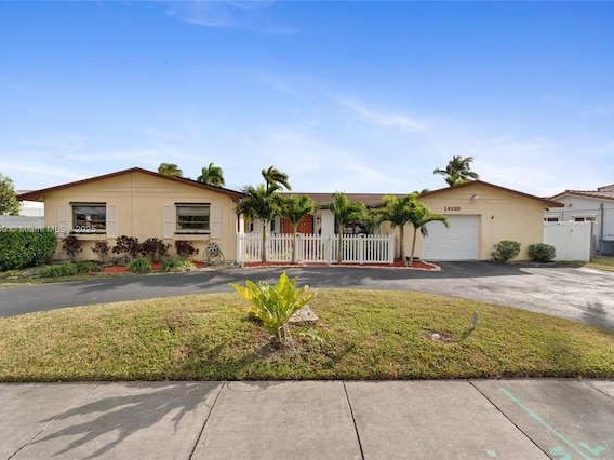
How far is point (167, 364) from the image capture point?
142 inches

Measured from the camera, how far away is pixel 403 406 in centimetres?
296

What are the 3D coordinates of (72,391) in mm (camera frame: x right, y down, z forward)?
(-2455, 1695, 3163)

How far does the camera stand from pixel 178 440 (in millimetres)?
2474

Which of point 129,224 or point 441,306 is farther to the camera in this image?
point 129,224

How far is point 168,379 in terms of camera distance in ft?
11.2

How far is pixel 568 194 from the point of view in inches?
813

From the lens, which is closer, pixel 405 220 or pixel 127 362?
pixel 127 362

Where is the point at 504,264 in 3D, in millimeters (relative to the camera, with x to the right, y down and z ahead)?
(8591, 1488, 13371)

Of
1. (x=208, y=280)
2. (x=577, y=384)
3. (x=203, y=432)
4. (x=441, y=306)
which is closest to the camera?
(x=203, y=432)

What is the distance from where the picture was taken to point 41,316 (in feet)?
16.8

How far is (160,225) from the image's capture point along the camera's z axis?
12285 millimetres

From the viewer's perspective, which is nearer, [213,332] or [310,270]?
[213,332]

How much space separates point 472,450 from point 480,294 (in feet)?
19.1

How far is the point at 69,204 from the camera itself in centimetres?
1211

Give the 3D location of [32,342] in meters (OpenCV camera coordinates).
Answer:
(-3.74, 1.54, 4.11)

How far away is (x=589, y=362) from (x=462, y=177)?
2523 cm

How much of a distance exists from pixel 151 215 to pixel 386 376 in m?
11.6

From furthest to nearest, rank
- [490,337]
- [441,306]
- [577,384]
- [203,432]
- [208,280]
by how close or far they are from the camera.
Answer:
[208,280]
[441,306]
[490,337]
[577,384]
[203,432]

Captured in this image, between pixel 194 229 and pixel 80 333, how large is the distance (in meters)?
8.42

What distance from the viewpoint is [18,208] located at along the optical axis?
16.2 metres

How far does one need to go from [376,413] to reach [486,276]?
889cm

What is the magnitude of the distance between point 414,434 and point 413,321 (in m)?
2.52
